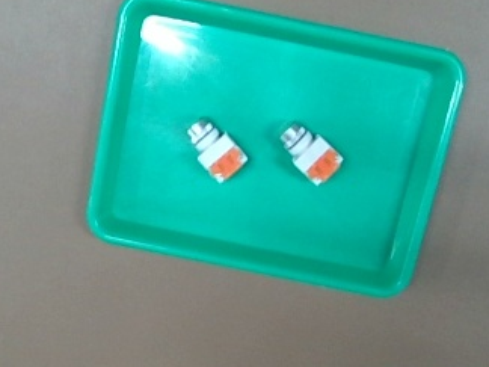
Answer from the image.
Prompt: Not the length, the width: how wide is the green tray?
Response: roughly 33.5 cm

